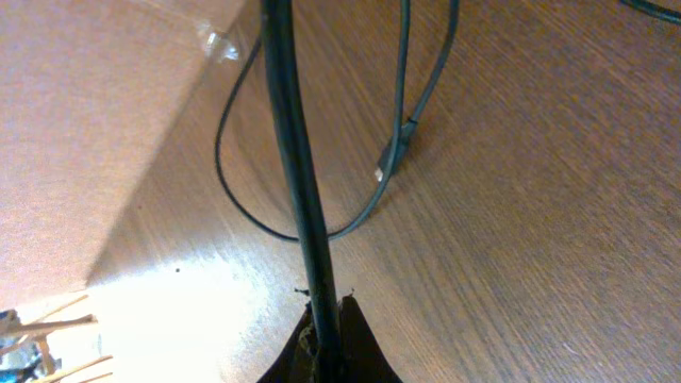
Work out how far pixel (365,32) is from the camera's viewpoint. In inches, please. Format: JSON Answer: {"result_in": 8.2}
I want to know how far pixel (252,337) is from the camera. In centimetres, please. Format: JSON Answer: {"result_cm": 28.0}
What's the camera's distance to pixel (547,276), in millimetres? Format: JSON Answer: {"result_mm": 164}
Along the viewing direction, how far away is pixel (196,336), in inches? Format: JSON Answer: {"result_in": 12.7}
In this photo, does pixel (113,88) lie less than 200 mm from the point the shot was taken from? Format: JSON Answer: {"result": false}
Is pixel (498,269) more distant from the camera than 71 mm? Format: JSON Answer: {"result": true}
